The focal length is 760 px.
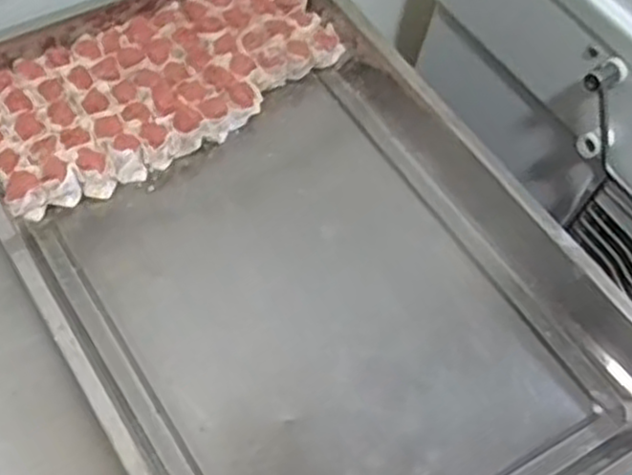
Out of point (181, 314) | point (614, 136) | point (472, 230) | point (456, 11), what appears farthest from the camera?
point (456, 11)

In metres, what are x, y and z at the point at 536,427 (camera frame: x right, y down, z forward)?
(0.165, 0.144, 0.587)

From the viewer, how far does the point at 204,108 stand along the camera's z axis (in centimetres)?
68.2

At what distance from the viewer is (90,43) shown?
2.330 feet

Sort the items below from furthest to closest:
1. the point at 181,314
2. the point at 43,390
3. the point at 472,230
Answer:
the point at 472,230, the point at 181,314, the point at 43,390

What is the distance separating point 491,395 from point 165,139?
13.42 inches

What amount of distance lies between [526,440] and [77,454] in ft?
1.089

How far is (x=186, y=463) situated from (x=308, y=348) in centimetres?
13.5

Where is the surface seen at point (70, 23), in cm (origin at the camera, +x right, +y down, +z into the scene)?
(-23.4, -20.2, 73.4)

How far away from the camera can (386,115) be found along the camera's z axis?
0.740 m

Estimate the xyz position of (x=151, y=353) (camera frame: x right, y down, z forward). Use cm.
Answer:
(-12.7, 8.9, 57.6)

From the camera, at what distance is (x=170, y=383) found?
22.23 inches

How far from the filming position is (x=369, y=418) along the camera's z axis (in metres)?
0.573

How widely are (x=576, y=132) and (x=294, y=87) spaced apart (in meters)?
0.288

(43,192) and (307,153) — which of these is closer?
(43,192)

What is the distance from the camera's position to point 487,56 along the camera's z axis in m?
0.896

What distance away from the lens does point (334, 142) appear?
727 mm

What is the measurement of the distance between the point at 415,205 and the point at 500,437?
0.215m

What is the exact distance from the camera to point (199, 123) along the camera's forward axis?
678 millimetres

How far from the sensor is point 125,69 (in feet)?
2.289

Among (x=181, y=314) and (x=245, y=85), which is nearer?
(x=181, y=314)

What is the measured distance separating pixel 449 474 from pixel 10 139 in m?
0.444

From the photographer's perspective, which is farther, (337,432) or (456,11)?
(456,11)
